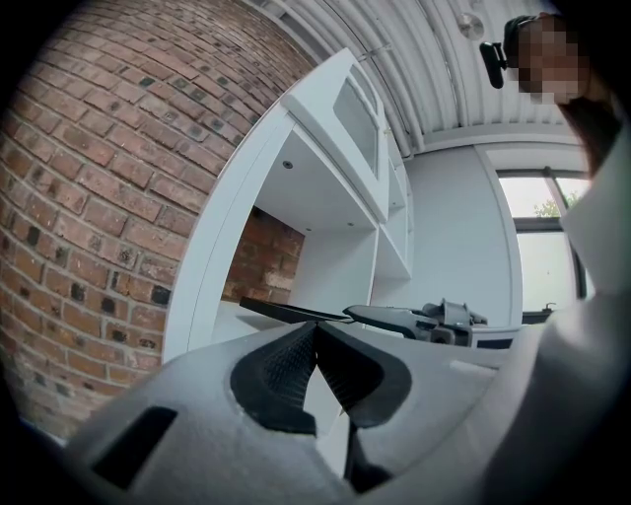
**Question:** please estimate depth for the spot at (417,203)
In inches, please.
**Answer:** It's roughly 46.5 inches from the lens.

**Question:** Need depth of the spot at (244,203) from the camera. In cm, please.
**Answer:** Roughly 10.1 centimetres.

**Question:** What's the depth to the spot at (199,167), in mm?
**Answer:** The depth is 292 millimetres.

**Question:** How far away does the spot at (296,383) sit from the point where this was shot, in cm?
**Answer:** That's 7.6 centimetres.

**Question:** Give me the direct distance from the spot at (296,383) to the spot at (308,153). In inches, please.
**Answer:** It comes to 8.8 inches.

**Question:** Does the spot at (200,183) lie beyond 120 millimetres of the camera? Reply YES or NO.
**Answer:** YES.

